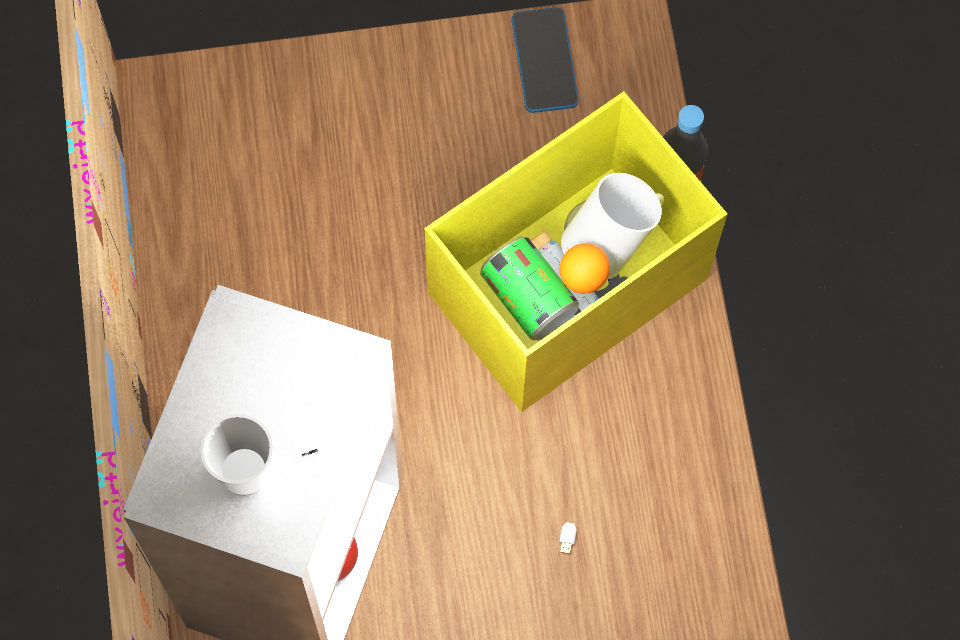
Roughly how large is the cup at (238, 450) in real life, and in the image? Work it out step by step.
Physical size ~ 7.5 cm
Edges: (212, 424), (266, 479)
Size in pixels = sqrt((266 - 212)**2 + (479 - 424)**2) = 77 px
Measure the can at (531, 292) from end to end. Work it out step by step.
Physical size ~ 11.7 cm
Edges: (499, 249), (558, 326)
Size in pixels = sqrt((558 - 499)**2 + (326 - 249)**2) = 97 px
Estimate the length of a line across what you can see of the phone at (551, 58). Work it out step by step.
Physical size ~ 7.1 cm
Edges: (518, 64), (570, 55)
Size in pixels = sqrt((570 - 518)**2 + (64 - 55)**2) = 53 px
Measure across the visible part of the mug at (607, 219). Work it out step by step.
Physical size ~ 8.6 cm
Edges: (584, 203), (641, 244)
Size in pixels = sqrt((641 - 584)**2 + (244 - 203)**2) = 70 px
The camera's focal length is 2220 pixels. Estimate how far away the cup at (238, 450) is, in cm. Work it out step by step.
Depth = focal length * physical size / size in pixels = 2220 * 7.5 / 77 = 216.2 cm
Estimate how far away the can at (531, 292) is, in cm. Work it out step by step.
Depth = focal length * physical size / size in pixels = 2220 * 11.7 / 97 = 267.8 cm
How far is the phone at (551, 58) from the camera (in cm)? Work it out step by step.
Depth = focal length * physical size / size in pixels = 2220 * 7.1 / 53 = 297.4 cm
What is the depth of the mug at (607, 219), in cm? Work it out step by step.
Depth = focal length * physical size / size in pixels = 2220 * 8.6 / 70 = 272.7 cm
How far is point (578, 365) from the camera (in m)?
2.781
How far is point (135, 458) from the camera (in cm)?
255.3
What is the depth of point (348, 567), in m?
2.656
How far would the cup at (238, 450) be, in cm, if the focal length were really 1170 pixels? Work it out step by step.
Depth = focal length * physical size / size in pixels = 1170 * 7.5 / 77 = 114.0 cm
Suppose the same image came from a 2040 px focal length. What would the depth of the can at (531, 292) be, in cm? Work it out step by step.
Depth = focal length * physical size / size in pixels = 2040 * 11.7 / 97 = 246.1 cm
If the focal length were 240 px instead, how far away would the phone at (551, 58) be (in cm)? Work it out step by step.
Depth = focal length * physical size / size in pixels = 240 * 7.1 / 53 = 32.2 cm
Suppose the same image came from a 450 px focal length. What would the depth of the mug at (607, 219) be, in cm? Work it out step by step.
Depth = focal length * physical size / size in pixels = 450 * 8.6 / 70 = 55.3 cm
